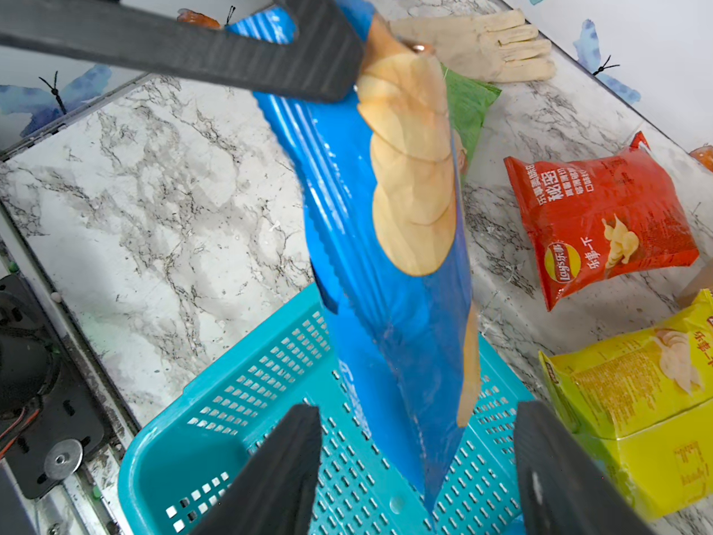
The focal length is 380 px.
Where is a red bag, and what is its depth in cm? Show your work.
Location: (602, 211)
Endpoints: (528, 234), (675, 191)
Apparent size = √((675 − 528)² + (234 − 191)²) = 153 px
True size ≈ 18.1 cm
Distance from the camera = focal length × true size ÷ apparent size = 380 × 18.1 ÷ 153 = 45.0 cm
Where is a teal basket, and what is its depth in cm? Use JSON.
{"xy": [186, 455], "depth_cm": 30.5}
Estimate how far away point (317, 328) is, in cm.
34.5
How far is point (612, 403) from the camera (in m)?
0.337
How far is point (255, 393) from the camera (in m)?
0.333
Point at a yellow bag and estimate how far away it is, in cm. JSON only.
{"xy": [650, 399], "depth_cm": 34.3}
